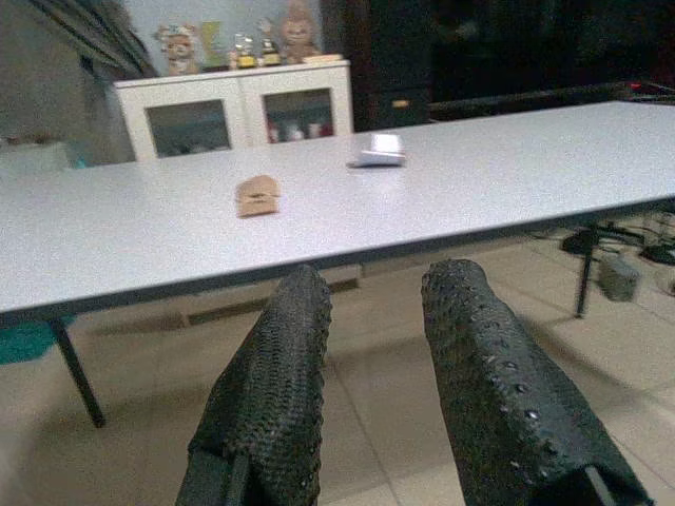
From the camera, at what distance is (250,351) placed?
70 millimetres

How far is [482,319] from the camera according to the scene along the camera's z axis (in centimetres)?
7.3

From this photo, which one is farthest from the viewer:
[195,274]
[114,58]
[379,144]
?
[114,58]

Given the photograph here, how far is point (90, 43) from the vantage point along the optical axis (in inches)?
52.89

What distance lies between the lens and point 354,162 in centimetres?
80.0

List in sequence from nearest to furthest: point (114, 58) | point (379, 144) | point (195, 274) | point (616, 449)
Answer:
point (616, 449), point (195, 274), point (379, 144), point (114, 58)

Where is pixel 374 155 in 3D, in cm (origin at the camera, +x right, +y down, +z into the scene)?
(5.9, -17.4, 75.6)

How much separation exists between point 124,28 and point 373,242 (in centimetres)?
135.1

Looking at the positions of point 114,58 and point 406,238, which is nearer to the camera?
point 406,238

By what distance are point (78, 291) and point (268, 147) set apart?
2.150 ft

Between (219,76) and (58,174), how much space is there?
546 millimetres

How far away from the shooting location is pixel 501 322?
0.238 ft

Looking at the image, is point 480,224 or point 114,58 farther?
point 114,58

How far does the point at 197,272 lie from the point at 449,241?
0.266 m

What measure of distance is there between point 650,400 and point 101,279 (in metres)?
1.235

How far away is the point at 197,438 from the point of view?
0.203 feet

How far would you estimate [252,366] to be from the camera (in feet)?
0.219

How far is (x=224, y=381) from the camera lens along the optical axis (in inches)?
2.69

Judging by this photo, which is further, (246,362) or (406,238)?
(406,238)

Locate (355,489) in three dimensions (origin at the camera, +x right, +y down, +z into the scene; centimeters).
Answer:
(3.2, 50.5, 92.1)

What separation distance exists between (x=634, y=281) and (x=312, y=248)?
1.361 metres

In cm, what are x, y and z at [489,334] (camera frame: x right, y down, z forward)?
(2.4, 1.3, 7.0)

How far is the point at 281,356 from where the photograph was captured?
0.068 meters
